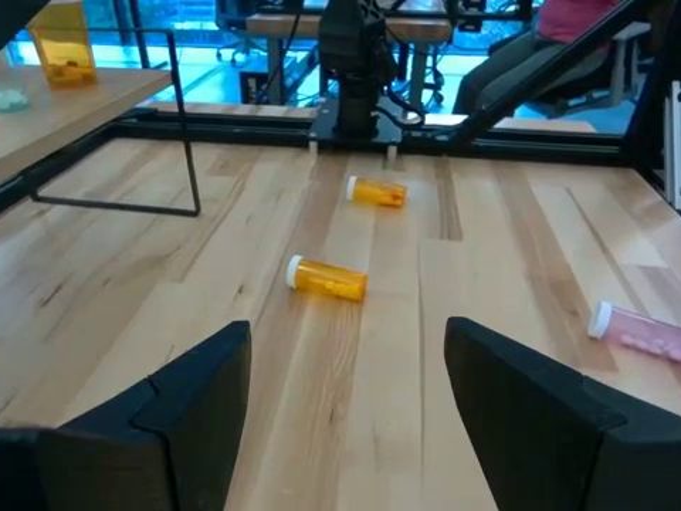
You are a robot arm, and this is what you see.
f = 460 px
With respect to the gripper tips, the lateral displacement of the pink bottle at (x=620, y=327) is 21 centimetres right.
The pink bottle at (x=620, y=327) lies ahead of the gripper tips, along the gripper axis, by 19 centimetres.
